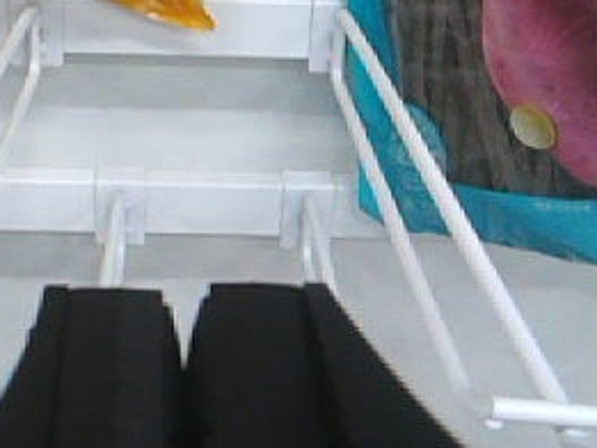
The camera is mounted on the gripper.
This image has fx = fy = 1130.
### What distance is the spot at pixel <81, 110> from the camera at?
around 561 millimetres

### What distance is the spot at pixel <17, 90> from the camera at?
around 549 millimetres

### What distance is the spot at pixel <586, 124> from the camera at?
around 458 millimetres

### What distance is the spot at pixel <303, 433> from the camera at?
around 98 millimetres

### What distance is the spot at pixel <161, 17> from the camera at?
around 503 millimetres

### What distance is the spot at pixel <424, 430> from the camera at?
around 92 millimetres

